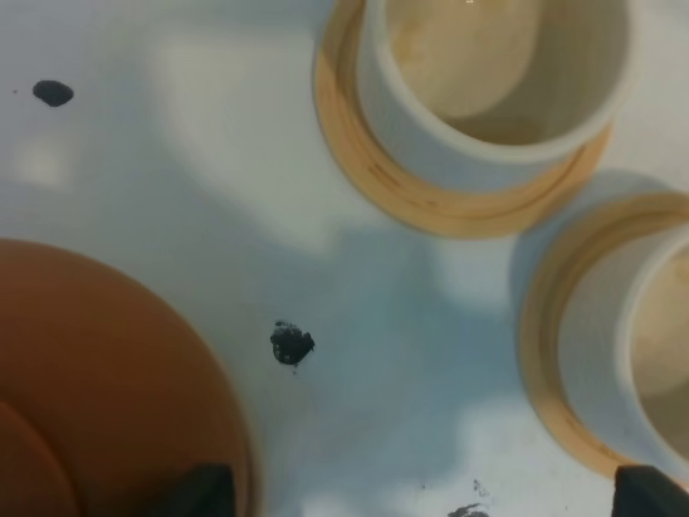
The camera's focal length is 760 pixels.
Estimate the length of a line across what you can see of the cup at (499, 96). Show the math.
True span ~ 5.6 cm
Edge pixels: (358, 96), (625, 96)
Span in the image = 625 - 358 = 267 px
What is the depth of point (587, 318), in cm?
16.6
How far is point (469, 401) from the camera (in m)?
0.185
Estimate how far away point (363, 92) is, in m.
0.167
